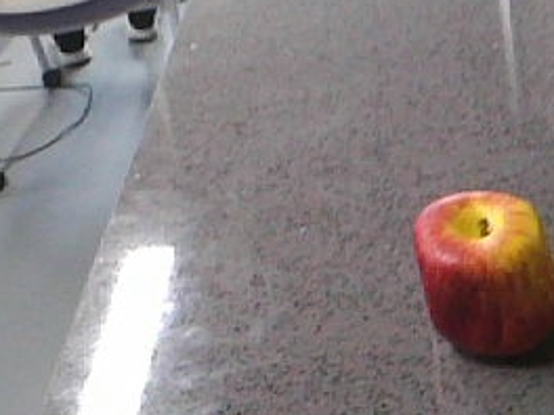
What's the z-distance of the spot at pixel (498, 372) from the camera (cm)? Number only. 50.6
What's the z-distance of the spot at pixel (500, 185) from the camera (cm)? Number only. 63.3
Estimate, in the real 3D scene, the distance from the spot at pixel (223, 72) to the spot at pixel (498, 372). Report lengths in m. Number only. 0.403
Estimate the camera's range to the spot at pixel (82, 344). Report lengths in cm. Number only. 58.1
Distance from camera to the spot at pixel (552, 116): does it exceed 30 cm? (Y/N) Y
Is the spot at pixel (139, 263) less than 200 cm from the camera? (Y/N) Y
